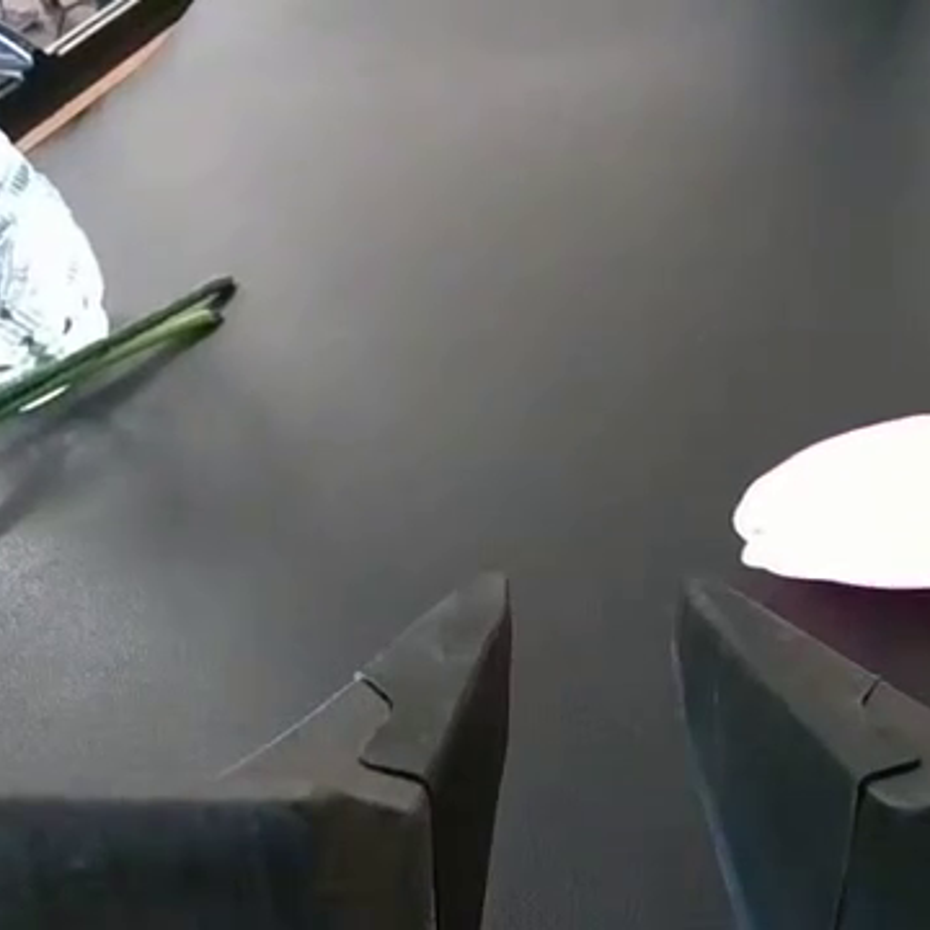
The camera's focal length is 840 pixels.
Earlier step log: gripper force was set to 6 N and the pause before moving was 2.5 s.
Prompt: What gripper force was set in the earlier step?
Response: 6 N

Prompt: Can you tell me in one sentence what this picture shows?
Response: Two dark gripper jaws reach over a dark grey surface, with a bright white rounded object at the right, and green stem-like pieces beside a shiny whitish crinkled item at the left.

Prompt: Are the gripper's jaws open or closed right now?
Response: Open, with a gap between them.

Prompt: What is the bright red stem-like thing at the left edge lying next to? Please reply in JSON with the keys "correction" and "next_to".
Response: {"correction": "the stem-like thing at the left is green, not red", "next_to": "a shiny, whitish crinkled item"}

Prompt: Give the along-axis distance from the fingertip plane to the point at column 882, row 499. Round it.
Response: ~4cm

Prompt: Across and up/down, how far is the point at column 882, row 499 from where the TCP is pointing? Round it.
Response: right 5cm; up 0cm

